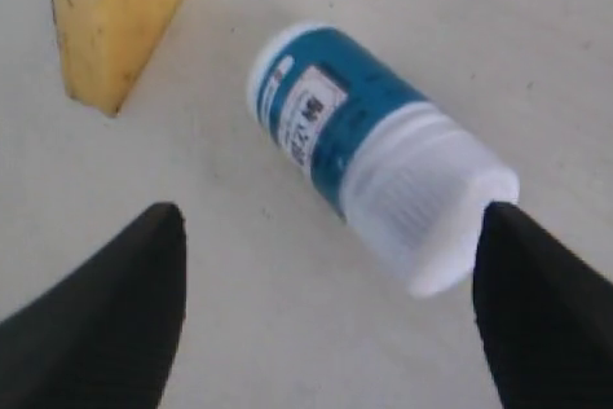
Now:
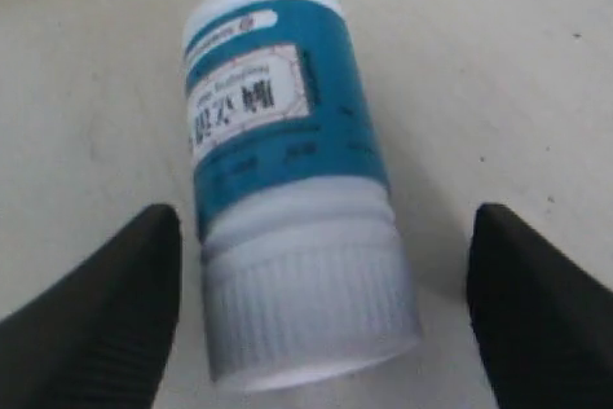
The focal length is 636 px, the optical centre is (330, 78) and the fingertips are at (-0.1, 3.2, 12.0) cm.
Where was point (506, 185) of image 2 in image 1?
[497, 89]
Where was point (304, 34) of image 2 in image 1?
[315, 55]
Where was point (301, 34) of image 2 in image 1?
[313, 56]
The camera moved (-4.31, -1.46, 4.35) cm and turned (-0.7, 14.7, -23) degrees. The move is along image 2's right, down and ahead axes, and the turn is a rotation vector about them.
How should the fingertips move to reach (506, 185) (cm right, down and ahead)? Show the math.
Same point in image 1: (497, 89)
Lens distortion: small
Without the rotation = (497, 89) rotated by (0.7, -14.7, 23) degrees = (319, 112)
Disparity in x = 319 - 506 = -187 px
Pixels from centre = 319 - 330 = -11 px
Depth = (focal length * move right - pixels from centre * move ahead) / disparity = (636 * (-4.31) - (-11) * 4.35) / (-187) = (-2741.16 - (-47.85)) / (-187) = -2693.31 / (-187) = 14.4 cm
Right of the camera = (x - centre x) * depth / focal length = (506 - 330) * 14.4 / 636 = 4.0 cm
Down from the camera = (y - centre y) * depth / focal length = (185 - 78) * 14.4 / 636 = 2.4 cm
From the fingertips = (right, down, depth) - fingertips = (4.0, 2.4, 14.4) - (-0.1, 3.2, 12.0) = (4.1, -0.8, 2.4) cm
Is that point where the fingertips would close? no
